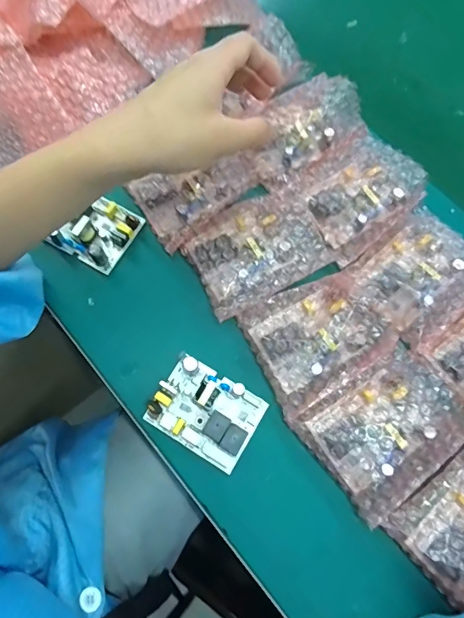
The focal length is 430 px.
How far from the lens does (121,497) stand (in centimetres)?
41.8

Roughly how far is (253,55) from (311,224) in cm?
13.3

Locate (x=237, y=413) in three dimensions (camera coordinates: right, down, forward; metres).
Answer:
(0.004, 0.084, 0.341)

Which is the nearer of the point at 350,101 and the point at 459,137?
the point at 350,101

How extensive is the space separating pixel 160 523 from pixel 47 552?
11.2 cm

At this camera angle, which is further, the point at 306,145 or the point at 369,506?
the point at 306,145

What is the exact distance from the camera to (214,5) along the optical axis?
17.25 inches

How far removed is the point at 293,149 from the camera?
392 millimetres

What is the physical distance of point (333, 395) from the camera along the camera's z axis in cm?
33.9

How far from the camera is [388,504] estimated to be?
1.009 ft

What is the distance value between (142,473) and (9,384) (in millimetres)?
184

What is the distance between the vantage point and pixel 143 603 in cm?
42.7

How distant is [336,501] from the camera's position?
0.33 meters

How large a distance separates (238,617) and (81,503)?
1.909 feet

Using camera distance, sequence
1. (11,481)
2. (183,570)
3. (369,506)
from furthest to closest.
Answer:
(183,570) → (11,481) → (369,506)

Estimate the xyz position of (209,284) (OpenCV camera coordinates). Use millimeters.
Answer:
(-19, -20, 361)

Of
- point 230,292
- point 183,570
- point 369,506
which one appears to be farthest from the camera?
point 183,570

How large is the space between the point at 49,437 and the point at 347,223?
41.5 cm

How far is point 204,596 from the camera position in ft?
2.77

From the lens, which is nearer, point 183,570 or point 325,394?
point 325,394

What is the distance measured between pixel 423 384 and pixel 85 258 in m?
0.30

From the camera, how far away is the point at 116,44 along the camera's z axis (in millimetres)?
429

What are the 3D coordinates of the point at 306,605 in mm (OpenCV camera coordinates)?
(55, 218, 313)
